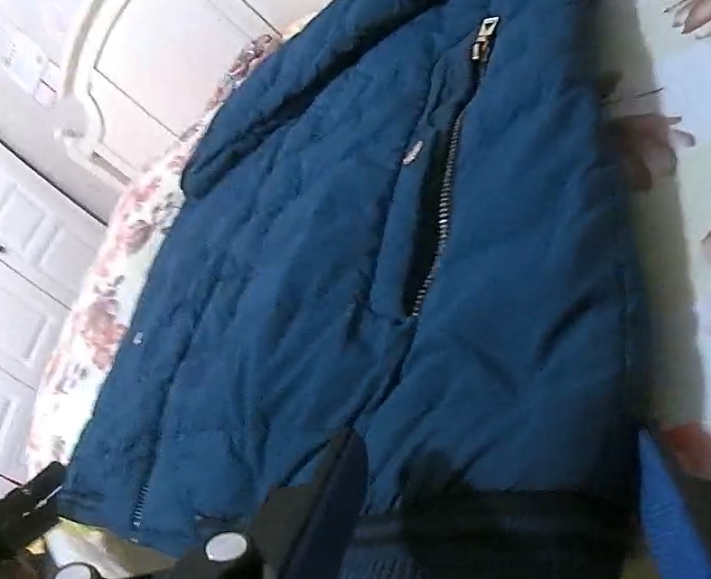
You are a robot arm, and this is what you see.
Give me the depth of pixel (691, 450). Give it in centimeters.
10.9 centimeters or so.

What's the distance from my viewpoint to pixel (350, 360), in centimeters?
Pixel (350, 360) sits about 19.2 centimeters away.

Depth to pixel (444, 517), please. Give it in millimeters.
I'd estimate 124 millimeters.

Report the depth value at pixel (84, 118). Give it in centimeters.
Pixel (84, 118) sits about 191.7 centimeters away.

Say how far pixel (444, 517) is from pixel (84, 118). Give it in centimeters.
221.6 centimeters or so.

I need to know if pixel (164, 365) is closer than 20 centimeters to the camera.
No

